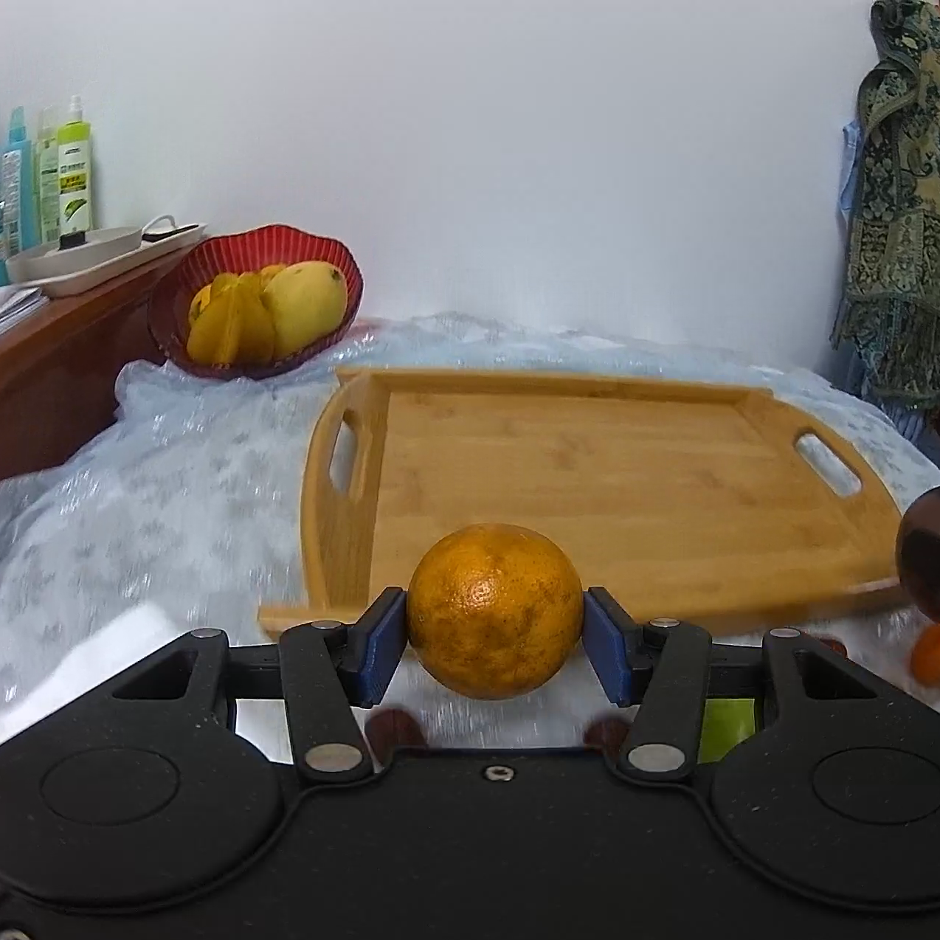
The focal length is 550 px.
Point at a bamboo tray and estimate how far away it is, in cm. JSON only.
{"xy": [683, 497], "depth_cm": 33.3}
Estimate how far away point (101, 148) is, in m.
0.535
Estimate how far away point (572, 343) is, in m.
0.641
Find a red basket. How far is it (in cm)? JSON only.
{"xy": [261, 248], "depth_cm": 54.1}
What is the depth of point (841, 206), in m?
0.641
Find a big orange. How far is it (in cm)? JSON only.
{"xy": [494, 598], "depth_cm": 12.8}
